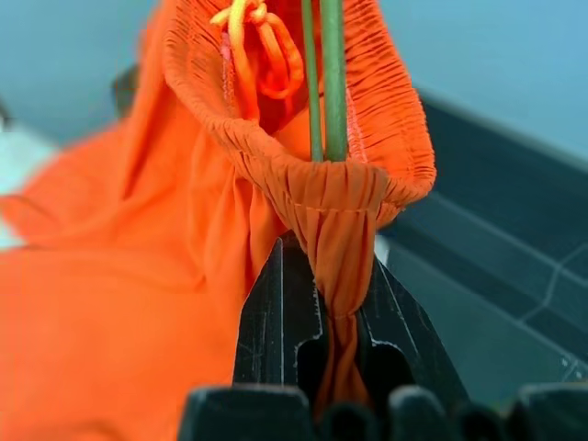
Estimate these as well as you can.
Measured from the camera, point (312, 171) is 6.1cm away.
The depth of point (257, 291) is 6.8cm.
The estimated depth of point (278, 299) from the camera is 6.4cm.
